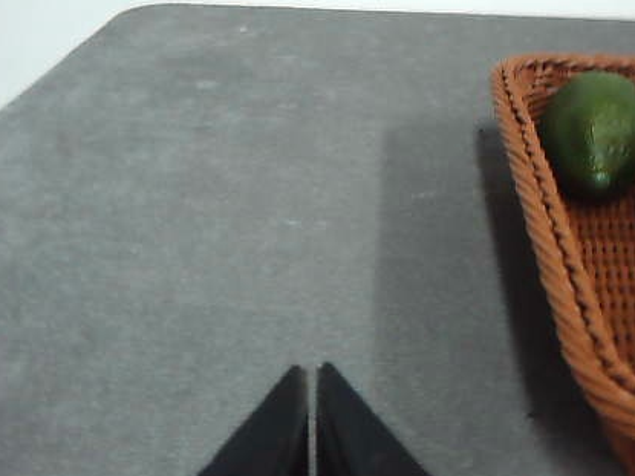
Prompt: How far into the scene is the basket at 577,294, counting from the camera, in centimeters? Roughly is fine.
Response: That's 23 centimeters.

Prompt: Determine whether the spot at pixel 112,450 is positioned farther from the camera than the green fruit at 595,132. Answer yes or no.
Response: No.

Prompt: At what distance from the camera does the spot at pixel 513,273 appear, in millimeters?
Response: Depth: 341 millimeters.

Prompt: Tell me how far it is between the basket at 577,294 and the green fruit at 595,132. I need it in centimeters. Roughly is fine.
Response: Estimated: 15 centimeters.

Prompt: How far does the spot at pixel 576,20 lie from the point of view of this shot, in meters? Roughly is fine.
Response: It's about 0.67 meters away.

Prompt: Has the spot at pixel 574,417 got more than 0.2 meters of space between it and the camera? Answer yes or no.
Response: Yes.

